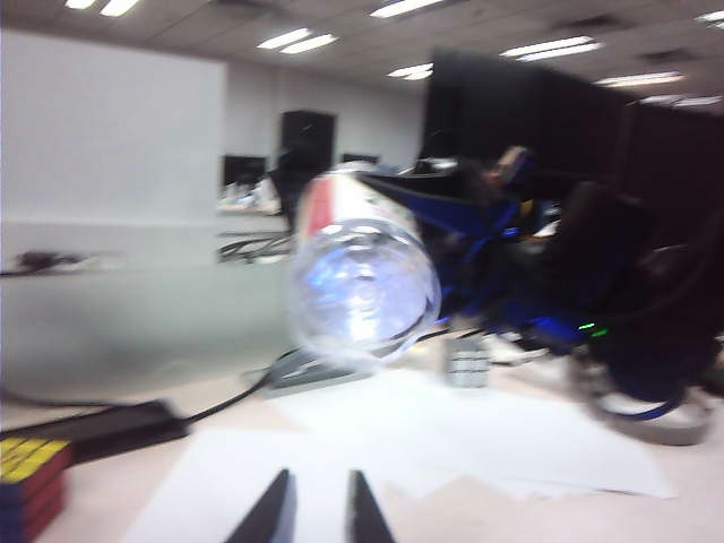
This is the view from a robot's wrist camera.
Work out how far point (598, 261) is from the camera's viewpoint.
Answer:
In this image, the depth of point (598, 261) is roughly 13.2 in.
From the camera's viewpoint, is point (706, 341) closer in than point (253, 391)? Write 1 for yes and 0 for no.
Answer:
1
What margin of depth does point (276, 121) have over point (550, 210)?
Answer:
The distance from the camera to point (276, 121) exceeds that to point (550, 210) by 195.8 in.
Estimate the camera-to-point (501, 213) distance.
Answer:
Along the camera's viewing axis, point (501, 213) is 12.1 in out.
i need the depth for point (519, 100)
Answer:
Point (519, 100) appears at a camera distance of 44.7 in.
